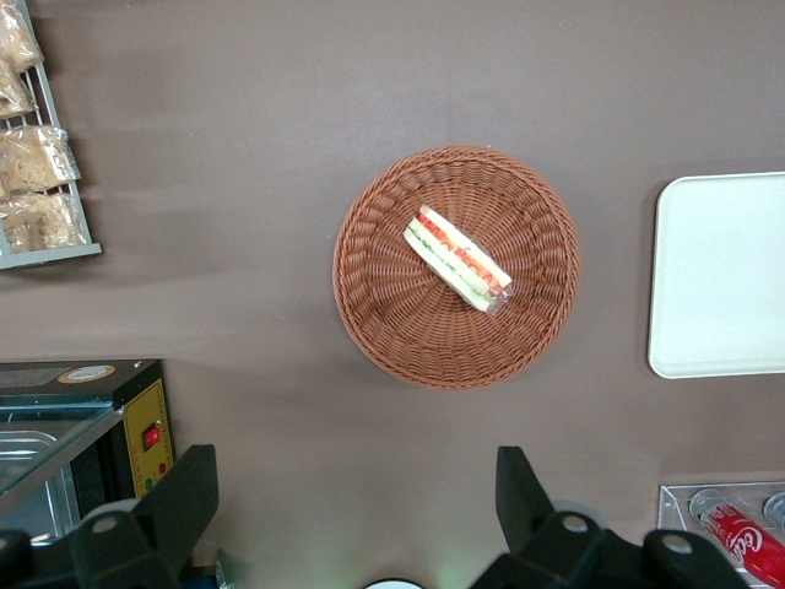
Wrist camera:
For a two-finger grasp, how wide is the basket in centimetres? 29.0cm
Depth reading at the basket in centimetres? 60.0cm
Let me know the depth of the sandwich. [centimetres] 52.3cm
